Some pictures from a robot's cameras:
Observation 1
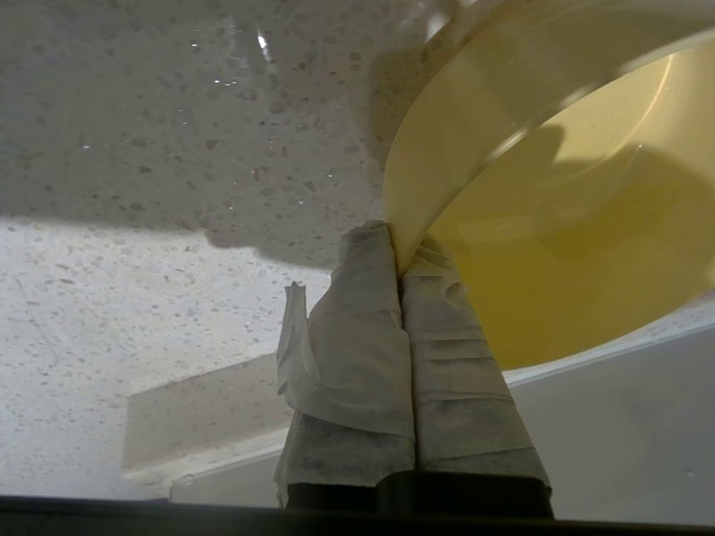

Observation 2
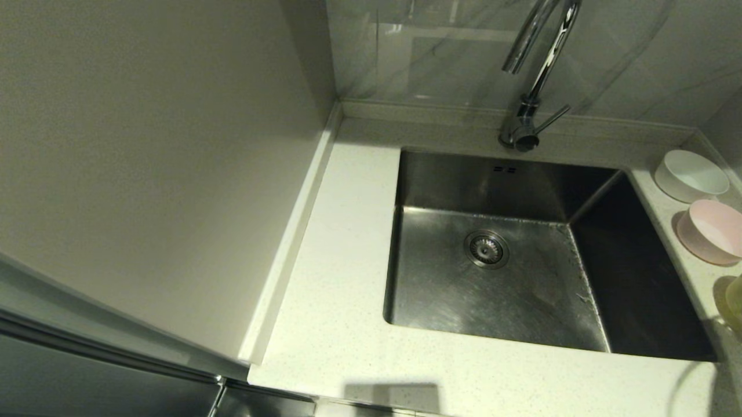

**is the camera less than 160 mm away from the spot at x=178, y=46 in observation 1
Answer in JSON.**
{"result": true}

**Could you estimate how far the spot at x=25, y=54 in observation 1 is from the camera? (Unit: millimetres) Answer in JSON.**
{"result_mm": 121}

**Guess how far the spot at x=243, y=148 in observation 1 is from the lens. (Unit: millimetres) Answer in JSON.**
{"result_mm": 155}

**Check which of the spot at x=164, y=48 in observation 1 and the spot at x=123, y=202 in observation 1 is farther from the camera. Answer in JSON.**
{"result": "spot at x=123, y=202 in observation 1"}

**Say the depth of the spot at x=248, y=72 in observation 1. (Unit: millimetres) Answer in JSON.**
{"result_mm": 138}

